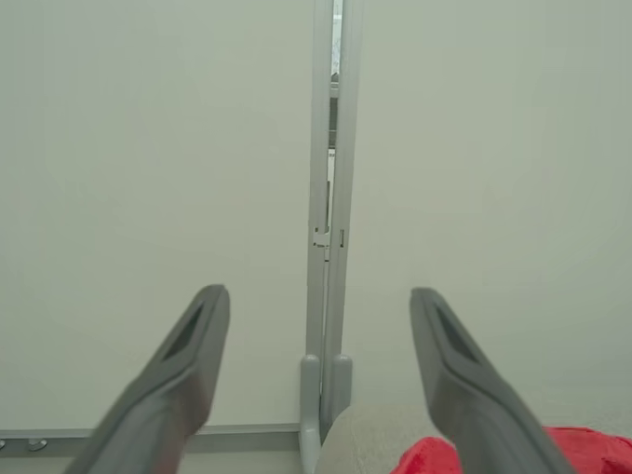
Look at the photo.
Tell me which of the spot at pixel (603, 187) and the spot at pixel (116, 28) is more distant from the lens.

spot at pixel (603, 187)

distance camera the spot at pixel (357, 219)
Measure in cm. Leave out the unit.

88.3

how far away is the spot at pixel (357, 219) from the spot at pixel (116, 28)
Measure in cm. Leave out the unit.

54.0

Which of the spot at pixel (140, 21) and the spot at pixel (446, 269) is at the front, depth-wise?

spot at pixel (140, 21)

